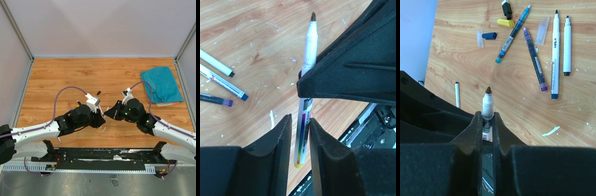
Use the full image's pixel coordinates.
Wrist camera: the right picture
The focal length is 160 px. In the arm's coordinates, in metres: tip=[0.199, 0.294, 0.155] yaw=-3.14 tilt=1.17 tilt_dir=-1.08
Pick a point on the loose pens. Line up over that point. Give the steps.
Loose pens: pixel (555, 53)
Spot straight below the gripper: (557, 112)
Offset right in the picture ≈ 0.005 m
Offset up in the picture ≈ 0.089 m
Picture right, in the arm's axes = (cos(yaw), sin(yaw)) = (cos(-3.14), sin(-3.14)) = (-1.000, -0.002)
Picture up, in the arm's axes = (-sin(yaw), cos(yaw)) = (0.002, -1.000)
Move = offset right × picture right + offset up × picture up = 0.005 × (-1.000, -0.002) + 0.089 × (0.002, -1.000) = (-0.005, -0.089) m
Goal = tip + move = (0.199, 0.294) + (-0.005, -0.089) = (0.194, 0.205) m
Distance to move = √((-0.005)² + (-0.089)²) = 0.089 m
Lined up before the move (within 0.02 m)? 0.089 ≥ 0.02, so no
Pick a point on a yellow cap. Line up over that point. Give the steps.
Yellow cap: pixel (505, 22)
Spot straight below the gripper: (557, 112)
Offset right in the picture ≈ -0.090 m
Offset up in the picture ≈ 0.173 m
Picture right, in the arm's axes = (cos(yaw), sin(yaw)) = (cos(-3.14), sin(-3.14)) = (-1.000, -0.002)
Picture up, in the arm's axes = (-sin(yaw), cos(yaw)) = (0.002, -1.000)
Move = offset right × picture right + offset up × picture up = -0.090 × (-1.000, -0.002) + 0.173 × (0.002, -1.000) = (0.090, -0.173) m
Goal = tip + move = (0.199, 0.294) + (0.090, -0.173) = (0.289, 0.121) m
Distance to move = √(0.090² + (-0.173)²) = 0.195 m
Lined up before the move (within 0.02 m)? 0.195 ≥ 0.02, so no
